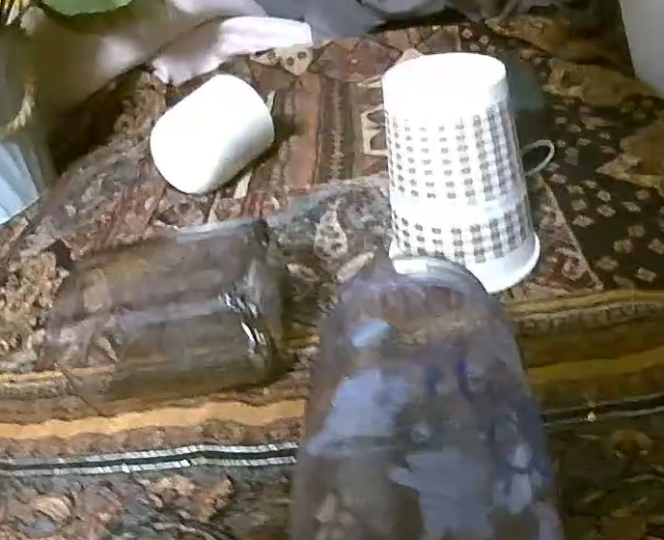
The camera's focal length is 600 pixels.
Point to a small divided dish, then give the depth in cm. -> no small divided dish visible
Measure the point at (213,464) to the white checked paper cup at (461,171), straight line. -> 14.4 cm
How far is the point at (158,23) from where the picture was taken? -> 50.8 cm
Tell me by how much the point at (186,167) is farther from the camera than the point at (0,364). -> 5.3 cm
